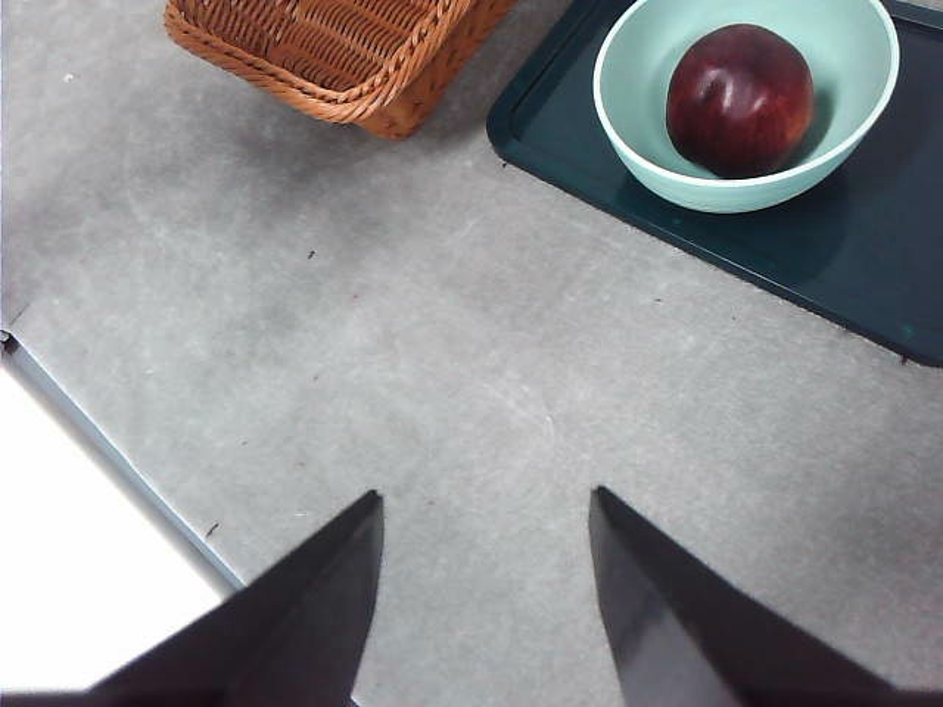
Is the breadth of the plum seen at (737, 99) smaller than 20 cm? Yes.
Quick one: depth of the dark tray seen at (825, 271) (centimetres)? The camera is 29.6 cm from the dark tray seen at (825, 271).
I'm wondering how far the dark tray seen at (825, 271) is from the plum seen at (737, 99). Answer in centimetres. Just about 8.5 cm.
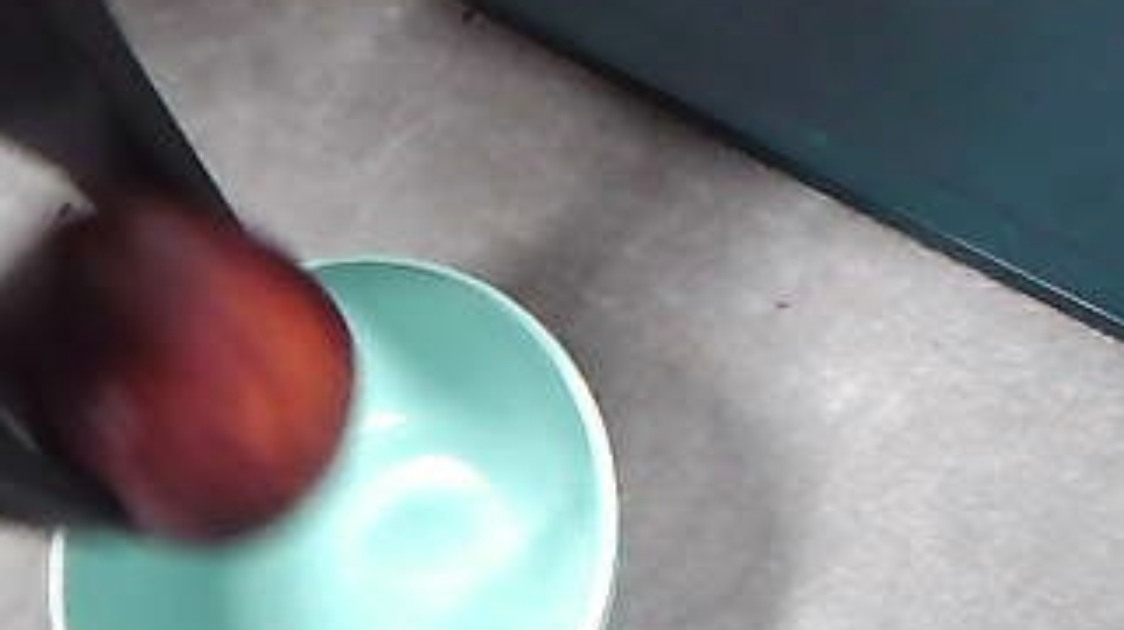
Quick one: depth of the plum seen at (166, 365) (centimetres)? The camera is 22.4 cm from the plum seen at (166, 365).
